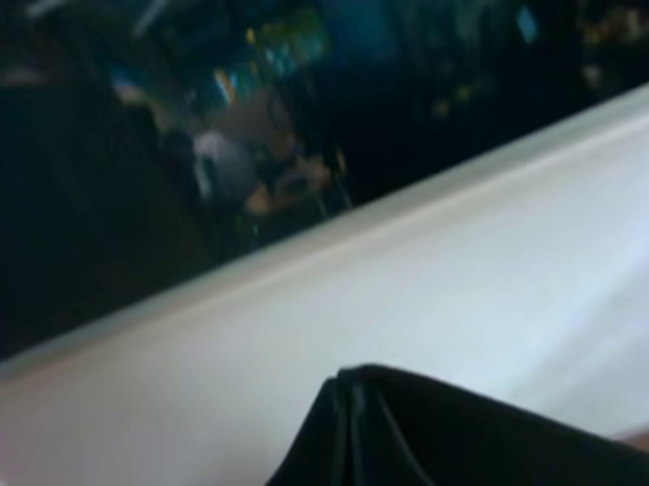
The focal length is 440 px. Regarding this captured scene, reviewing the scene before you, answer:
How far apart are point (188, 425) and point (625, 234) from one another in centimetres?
54.5

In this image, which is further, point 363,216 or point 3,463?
point 3,463

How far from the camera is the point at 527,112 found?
0.448m

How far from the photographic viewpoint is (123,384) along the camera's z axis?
53.1 cm

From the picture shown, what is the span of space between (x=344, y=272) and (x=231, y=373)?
18.4 centimetres

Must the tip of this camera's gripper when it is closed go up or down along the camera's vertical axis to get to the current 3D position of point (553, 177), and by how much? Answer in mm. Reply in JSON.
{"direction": "up", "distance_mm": 98}

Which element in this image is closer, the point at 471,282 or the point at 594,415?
the point at 471,282

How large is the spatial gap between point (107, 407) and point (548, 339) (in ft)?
1.728

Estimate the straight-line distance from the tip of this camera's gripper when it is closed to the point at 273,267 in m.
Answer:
0.379

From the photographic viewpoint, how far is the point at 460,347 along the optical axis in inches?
19.29

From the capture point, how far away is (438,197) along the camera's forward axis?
1.425 feet

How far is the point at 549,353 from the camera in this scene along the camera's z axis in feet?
1.599

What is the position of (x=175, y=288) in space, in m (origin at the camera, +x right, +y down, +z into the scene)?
(-0.166, 0.051, 0.503)

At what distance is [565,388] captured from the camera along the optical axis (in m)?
0.504

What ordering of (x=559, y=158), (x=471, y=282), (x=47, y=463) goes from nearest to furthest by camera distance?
1. (x=559, y=158)
2. (x=471, y=282)
3. (x=47, y=463)

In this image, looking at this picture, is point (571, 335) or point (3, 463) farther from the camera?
point (3, 463)

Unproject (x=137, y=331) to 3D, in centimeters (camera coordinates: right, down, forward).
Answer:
(-20.8, 9.9, 50.5)

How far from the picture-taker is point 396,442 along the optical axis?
0.064m

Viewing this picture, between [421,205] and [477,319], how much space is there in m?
0.147

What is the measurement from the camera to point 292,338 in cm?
49.6

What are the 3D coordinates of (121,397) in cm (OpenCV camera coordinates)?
(-24.2, 18.5, 53.9)

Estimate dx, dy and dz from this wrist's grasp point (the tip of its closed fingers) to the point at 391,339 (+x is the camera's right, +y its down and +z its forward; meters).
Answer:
(0.070, 0.075, 0.396)

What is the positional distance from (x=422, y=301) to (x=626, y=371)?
0.875 feet

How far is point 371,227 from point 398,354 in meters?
0.156

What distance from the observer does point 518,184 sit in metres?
0.420

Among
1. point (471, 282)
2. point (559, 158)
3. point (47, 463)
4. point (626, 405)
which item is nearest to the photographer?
point (559, 158)

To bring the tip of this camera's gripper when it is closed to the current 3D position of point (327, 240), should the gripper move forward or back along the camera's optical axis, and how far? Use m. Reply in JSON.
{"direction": "forward", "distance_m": 0.364}
